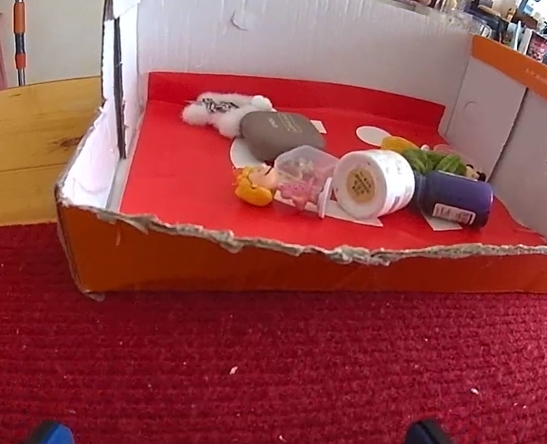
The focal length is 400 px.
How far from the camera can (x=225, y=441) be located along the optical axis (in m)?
0.109

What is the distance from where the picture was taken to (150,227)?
118 millimetres

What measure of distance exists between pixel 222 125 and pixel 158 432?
0.671 feet

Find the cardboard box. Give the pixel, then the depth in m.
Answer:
(322, 273), 0.145 m

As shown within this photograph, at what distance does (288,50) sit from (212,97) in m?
0.071

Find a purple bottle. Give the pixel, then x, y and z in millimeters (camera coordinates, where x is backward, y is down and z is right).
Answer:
[455,196], at (-213, -19, 104)

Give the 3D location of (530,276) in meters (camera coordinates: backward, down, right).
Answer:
(-0.167, 0.019, 0.127)

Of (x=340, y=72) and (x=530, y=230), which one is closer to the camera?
(x=530, y=230)

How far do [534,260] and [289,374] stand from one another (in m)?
0.114

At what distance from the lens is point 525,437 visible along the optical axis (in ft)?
0.401

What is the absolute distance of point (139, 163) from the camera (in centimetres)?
22.6

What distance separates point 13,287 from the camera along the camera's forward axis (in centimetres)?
14.3

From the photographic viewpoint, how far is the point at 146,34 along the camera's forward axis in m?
0.263

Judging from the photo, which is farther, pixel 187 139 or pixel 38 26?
pixel 38 26

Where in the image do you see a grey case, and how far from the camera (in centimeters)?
(282, 133), 24.4 centimeters

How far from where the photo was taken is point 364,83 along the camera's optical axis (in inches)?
12.60

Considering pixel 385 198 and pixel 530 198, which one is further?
pixel 530 198

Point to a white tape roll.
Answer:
(374, 183)

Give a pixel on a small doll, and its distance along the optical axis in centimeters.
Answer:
[254,183], 19.6 centimeters

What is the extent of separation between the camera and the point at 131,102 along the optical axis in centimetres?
24.9

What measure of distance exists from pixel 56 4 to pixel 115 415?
1264 mm

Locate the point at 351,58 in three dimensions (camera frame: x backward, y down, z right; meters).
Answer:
(-0.307, -0.137, 0.064)
